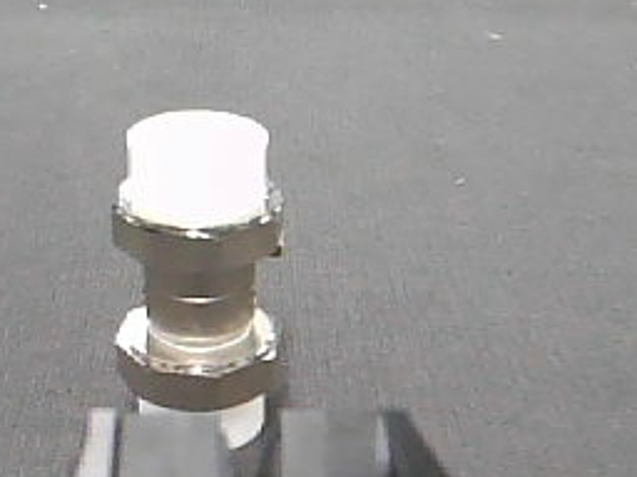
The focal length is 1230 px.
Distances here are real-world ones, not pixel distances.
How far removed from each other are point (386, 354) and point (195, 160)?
0.118 meters

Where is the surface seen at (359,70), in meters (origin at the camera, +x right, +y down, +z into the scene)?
(0.023, -0.096, 0.701)

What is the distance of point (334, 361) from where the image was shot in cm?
41.4

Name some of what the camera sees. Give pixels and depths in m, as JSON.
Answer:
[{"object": "valve", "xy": [195, 272], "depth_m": 0.340}]

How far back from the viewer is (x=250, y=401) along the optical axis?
0.371m

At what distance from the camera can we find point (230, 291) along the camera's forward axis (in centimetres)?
35.0

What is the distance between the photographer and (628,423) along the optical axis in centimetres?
39.1

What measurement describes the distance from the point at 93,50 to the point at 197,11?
0.359 ft

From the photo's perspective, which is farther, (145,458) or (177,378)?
(177,378)

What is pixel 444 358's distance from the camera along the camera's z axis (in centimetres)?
41.8

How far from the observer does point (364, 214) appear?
0.522 metres

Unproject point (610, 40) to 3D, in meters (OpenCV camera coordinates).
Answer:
(0.181, -0.123, 0.771)

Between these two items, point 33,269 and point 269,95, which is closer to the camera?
point 33,269

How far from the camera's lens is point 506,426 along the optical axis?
0.386 metres

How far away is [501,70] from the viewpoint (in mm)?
710

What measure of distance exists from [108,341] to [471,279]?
5.60 inches

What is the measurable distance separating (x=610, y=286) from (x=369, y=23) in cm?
36.7
